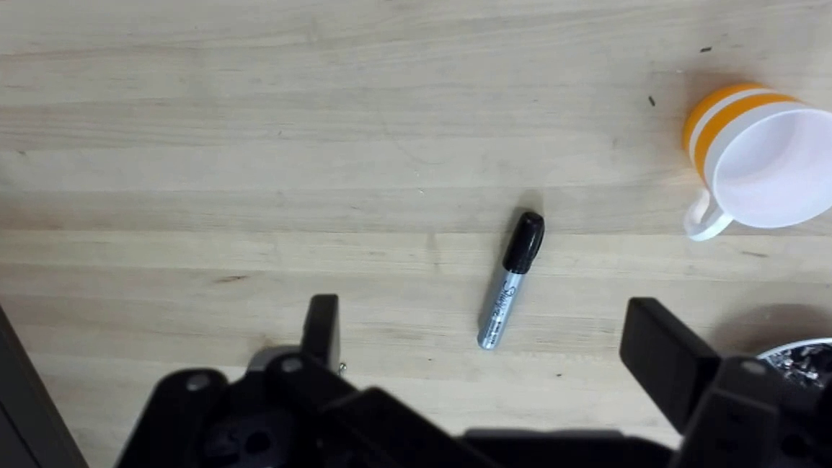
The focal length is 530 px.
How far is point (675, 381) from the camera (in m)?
0.133
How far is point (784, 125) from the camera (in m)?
0.312
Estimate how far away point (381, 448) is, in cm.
8.4
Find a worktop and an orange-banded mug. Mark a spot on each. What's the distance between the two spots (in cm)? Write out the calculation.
Worktop: pixel (208, 181), depth: about 48.1 cm
Orange-banded mug: pixel (755, 162), depth: about 31.8 cm
Gap across the image: about 38.4 cm
Depth gap = 48.1 - 31.8 = 16.3 cm
Total distance = sqrt(gap across the image^2 + depth gap^2) = sqrt(38.4^2 + 16.3^2) = 41.7 cm
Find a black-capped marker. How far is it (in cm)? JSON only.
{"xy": [512, 280], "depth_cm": 44.8}
